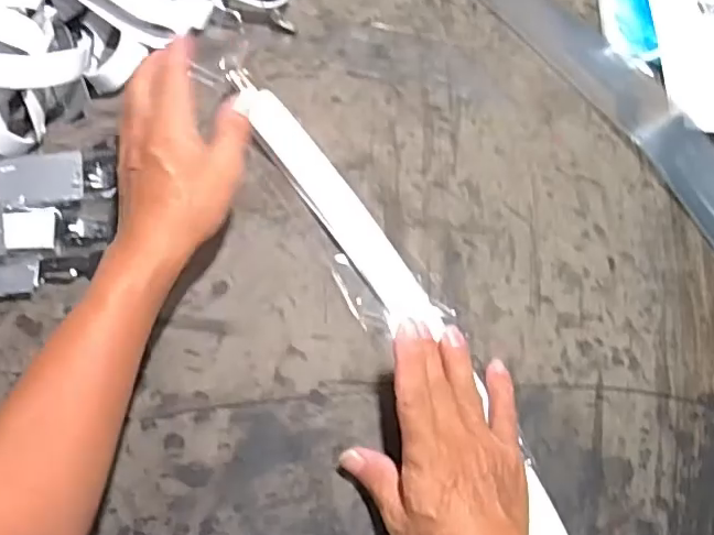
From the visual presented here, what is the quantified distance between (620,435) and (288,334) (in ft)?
0.81

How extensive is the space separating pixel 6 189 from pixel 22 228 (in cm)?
3.6

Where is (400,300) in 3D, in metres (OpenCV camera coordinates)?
(0.029, 0.022, 0.457)

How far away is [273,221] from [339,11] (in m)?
0.20

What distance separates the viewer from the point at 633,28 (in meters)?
0.53

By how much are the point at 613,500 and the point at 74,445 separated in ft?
1.16

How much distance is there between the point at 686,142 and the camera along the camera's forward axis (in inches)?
19.75

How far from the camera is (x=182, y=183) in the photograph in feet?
1.34

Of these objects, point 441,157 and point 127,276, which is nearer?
point 127,276

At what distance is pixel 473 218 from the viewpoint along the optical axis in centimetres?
48.9

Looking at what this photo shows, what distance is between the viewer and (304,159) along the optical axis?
48.2cm

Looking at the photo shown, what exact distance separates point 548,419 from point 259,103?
0.982 feet

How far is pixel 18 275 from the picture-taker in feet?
1.48

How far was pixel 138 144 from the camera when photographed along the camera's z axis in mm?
412

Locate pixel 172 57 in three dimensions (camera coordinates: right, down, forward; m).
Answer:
(-0.116, -0.144, 0.430)

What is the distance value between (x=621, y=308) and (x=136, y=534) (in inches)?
14.95

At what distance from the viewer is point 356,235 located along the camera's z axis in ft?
1.55

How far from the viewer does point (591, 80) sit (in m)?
0.53

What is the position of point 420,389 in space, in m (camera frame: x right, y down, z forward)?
(0.038, 0.069, 0.390)
